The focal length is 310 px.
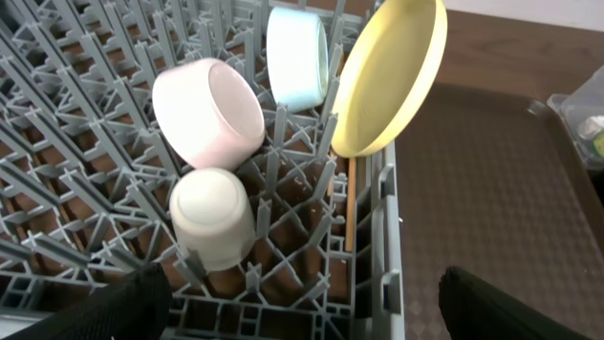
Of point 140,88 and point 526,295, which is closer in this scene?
point 526,295

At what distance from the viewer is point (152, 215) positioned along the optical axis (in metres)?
0.300

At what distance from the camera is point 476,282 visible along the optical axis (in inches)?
3.14

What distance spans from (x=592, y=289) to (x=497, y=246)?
11.4cm

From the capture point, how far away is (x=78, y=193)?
0.266m

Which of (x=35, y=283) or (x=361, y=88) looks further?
(x=361, y=88)

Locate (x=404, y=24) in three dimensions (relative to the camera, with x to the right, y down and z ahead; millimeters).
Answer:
(112, -158, 335)

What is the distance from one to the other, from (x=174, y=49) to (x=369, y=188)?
1.115 ft

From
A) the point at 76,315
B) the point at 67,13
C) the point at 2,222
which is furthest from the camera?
the point at 67,13

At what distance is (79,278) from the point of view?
286mm

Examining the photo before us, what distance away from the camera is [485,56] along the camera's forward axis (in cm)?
54.7

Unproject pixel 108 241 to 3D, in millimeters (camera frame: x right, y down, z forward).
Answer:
(-194, 71, 310)

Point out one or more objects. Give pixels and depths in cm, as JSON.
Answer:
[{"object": "plate", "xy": [390, 78], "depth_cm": 33.9}, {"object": "wooden chopstick", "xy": [350, 202], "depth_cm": 34.6}]

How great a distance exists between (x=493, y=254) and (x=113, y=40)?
1.843 feet

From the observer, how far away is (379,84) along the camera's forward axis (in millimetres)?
357

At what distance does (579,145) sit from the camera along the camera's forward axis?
1.488ft

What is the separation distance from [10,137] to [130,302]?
351 mm

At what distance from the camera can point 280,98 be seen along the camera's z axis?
0.329m
